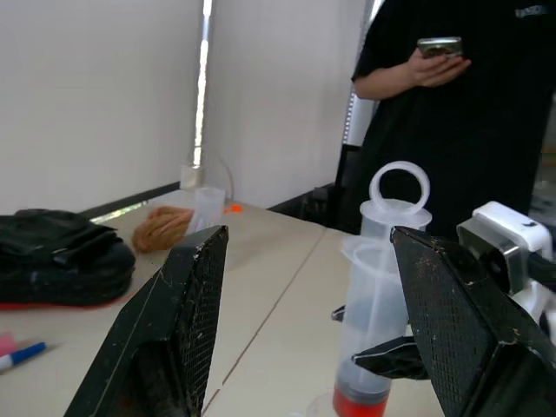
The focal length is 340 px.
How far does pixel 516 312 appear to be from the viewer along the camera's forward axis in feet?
0.207

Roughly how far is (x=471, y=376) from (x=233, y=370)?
0.354m

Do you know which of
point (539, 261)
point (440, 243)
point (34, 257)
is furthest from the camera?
point (34, 257)

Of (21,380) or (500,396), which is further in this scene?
(21,380)

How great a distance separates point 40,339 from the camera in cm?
37.0

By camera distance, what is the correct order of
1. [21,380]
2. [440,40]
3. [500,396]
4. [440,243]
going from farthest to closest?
[440,40] > [21,380] > [440,243] > [500,396]

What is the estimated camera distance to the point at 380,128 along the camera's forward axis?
2.898ft

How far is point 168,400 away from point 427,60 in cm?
88.6

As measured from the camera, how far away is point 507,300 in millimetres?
65

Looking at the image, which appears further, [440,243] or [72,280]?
[72,280]

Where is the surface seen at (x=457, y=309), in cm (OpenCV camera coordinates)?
(3.7, 2.0, 6.9)

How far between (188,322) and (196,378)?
14 mm

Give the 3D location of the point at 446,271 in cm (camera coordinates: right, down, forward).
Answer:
(3.7, 1.3, 7.3)

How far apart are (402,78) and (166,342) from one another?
0.906 meters

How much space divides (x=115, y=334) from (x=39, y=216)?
51.6 cm

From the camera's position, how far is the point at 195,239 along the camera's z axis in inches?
3.43

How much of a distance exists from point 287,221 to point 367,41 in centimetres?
53.1

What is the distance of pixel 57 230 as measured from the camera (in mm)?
454

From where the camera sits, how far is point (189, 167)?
0.793 meters

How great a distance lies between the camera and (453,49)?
748 mm

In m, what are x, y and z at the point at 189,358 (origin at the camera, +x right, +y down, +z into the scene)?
(-0.017, 0.030, 0.068)

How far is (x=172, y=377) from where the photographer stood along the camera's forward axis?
2.48 inches

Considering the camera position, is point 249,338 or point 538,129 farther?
point 538,129
